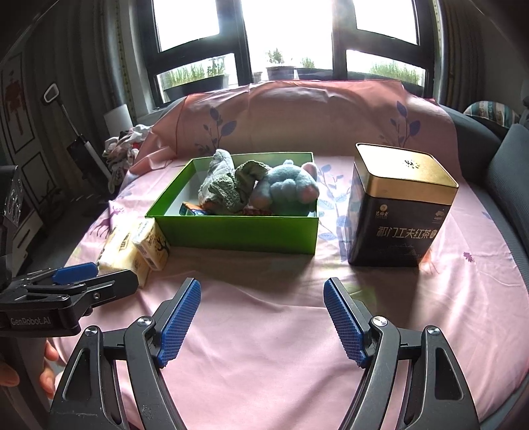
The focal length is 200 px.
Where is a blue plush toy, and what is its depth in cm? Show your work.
Location: (288, 189)
Edges: (257, 184), (318, 192)
Apparent size = sqrt((318 - 257)^2 + (192 - 184)^2) = 62 px
Real size: about 8.5 cm
Depth = focal length * real size / apparent size = 200 * 8.5 / 62 = 27.4 cm
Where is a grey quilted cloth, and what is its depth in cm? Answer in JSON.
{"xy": [217, 169], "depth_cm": 35.9}
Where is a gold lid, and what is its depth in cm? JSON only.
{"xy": [406, 171], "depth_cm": 18.0}
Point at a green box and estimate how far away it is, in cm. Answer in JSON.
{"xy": [238, 232], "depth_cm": 28.7}
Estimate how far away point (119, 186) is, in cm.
69.4
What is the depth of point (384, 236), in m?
0.223
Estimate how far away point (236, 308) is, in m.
0.243
